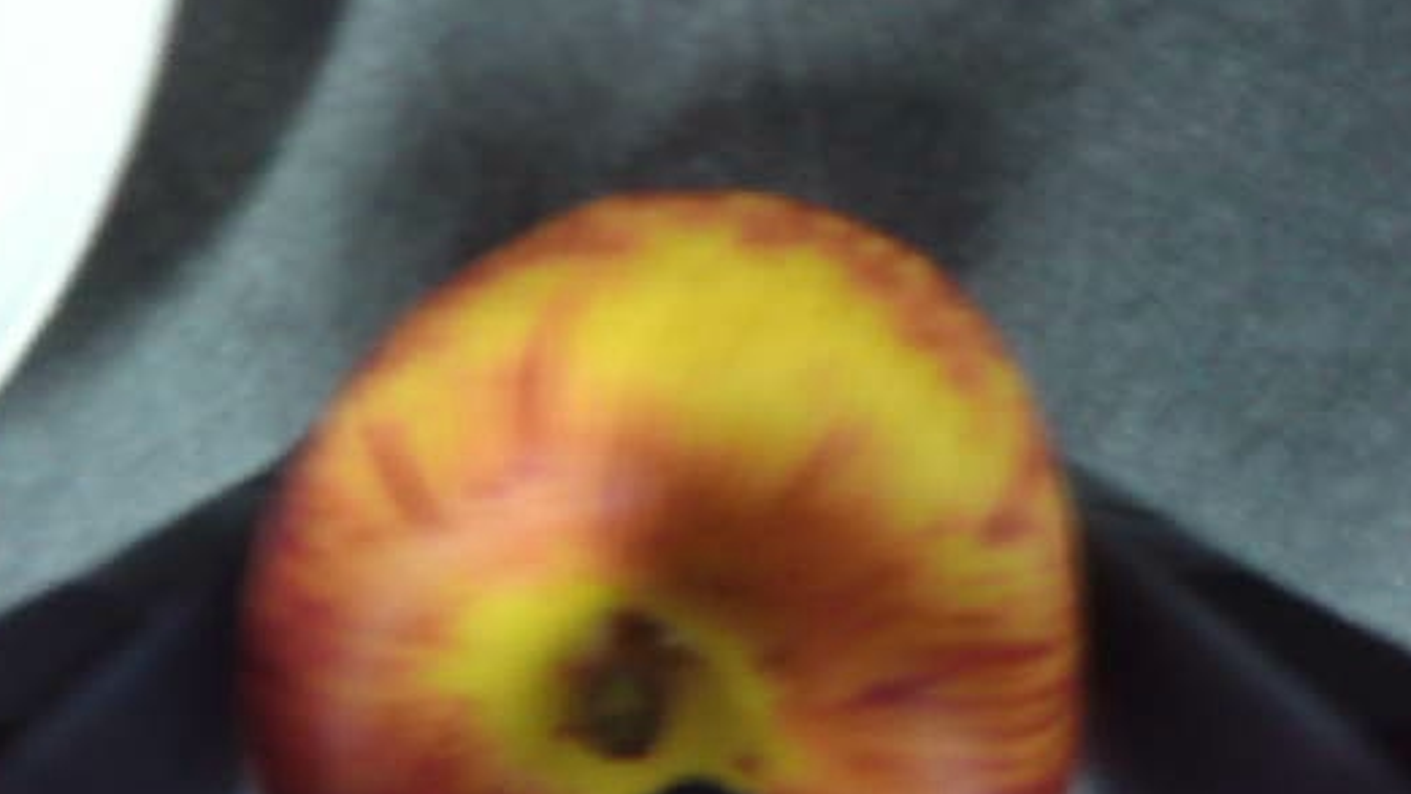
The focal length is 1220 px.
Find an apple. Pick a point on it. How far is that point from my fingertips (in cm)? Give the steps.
Where the fingertips would meet: pixel (675, 470), depth ≈ 13.4 cm
Apple: pixel (689, 497), depth ≈ 8.6 cm
Ahead = object depth − fingertip depth = 8.6 − 13.4 = -4.8 cm
Right of the fingertips ≈ 0.1 cm
Down from the fingertips ≈ -0.7 cm
Distance = √(ahead² + right² + down²) = √((-4.8)² + 0.1² + (-0.7)²) = 4.9 cm
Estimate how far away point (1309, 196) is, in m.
0.145
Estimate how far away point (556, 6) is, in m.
0.140
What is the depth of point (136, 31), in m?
0.115
